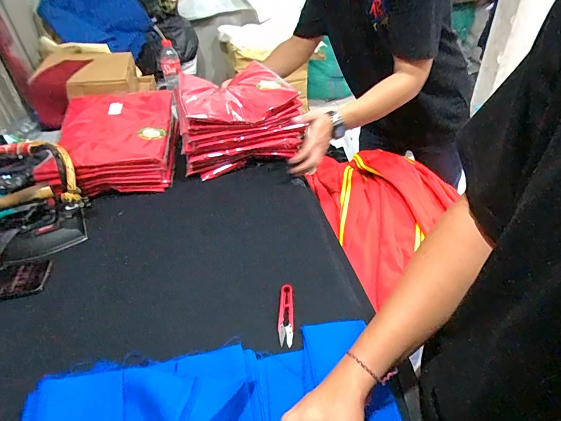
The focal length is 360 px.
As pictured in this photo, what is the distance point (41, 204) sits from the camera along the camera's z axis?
28.85 inches

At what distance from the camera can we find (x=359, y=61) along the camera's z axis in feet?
3.57

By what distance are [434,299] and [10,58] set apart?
1.22 m

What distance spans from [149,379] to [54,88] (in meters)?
0.98

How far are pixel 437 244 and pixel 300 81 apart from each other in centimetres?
133.1

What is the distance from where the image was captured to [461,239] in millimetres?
390

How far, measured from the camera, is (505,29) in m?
1.96

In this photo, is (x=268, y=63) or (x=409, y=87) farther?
(x=268, y=63)

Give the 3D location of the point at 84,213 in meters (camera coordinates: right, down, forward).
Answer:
(-0.430, 0.007, 0.784)

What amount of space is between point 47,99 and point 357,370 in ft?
3.75

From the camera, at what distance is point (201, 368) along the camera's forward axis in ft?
1.58

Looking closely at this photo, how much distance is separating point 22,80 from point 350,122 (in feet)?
3.06

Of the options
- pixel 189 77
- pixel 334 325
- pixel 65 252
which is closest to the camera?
pixel 334 325

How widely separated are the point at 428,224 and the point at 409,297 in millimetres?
644

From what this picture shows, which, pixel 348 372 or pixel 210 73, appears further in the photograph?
pixel 210 73

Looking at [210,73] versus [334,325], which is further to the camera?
[210,73]

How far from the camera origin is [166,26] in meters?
1.49

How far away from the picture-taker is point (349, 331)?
0.53m

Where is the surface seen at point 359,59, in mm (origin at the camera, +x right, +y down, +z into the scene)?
(241, -459, 1084)

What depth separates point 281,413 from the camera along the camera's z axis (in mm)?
447

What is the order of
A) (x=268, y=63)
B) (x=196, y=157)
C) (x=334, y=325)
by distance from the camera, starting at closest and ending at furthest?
(x=334, y=325) → (x=196, y=157) → (x=268, y=63)

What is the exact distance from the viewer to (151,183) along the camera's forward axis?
2.775ft

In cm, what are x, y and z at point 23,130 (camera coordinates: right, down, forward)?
(-74.2, -23.2, 103.1)
